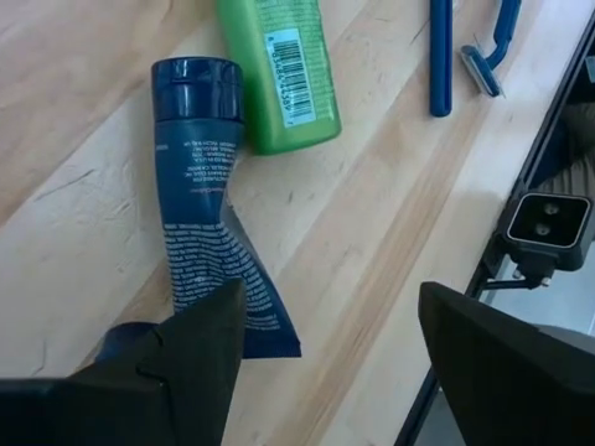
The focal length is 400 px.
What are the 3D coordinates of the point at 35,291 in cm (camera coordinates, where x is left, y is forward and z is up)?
(7.7, 11.7, -2.0)

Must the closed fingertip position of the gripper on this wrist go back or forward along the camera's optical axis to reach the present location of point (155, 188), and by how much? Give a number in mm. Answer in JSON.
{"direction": "forward", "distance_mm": 27}

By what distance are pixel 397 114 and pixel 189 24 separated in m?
0.118

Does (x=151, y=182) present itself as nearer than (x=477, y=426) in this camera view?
No

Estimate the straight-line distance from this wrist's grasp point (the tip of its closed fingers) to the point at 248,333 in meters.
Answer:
0.041

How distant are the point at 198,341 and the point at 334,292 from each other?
0.424 feet

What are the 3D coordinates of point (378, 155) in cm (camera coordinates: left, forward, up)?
(-4.2, 20.7, 3.5)

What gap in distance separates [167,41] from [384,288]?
0.158 meters

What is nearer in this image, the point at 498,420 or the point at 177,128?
the point at 498,420

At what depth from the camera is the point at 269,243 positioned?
16.9cm

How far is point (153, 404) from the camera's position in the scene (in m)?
0.055

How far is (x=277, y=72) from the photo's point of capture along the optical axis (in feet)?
0.437

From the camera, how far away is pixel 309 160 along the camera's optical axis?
0.585ft

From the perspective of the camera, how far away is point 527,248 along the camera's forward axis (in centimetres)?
27.1

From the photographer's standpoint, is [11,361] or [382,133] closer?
[11,361]

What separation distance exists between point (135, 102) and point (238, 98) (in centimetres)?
3.5

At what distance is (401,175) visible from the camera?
0.723 feet

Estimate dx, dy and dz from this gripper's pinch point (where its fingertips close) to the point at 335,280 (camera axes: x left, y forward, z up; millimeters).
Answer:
(-8, 86, -8)

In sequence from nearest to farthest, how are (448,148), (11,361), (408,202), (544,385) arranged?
(544,385)
(11,361)
(408,202)
(448,148)

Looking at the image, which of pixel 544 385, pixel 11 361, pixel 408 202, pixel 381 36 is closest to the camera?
pixel 544 385

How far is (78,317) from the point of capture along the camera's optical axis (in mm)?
125

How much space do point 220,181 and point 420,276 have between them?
0.162 metres

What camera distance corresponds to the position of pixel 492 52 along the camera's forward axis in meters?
0.270

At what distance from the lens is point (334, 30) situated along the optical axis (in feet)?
0.593

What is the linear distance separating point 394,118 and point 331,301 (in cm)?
10.1

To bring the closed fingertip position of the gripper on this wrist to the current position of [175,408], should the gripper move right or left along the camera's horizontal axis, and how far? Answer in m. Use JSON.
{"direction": "left", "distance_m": 0.029}

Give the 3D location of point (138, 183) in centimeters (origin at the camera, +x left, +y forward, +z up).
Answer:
(5.3, 13.3, 1.3)
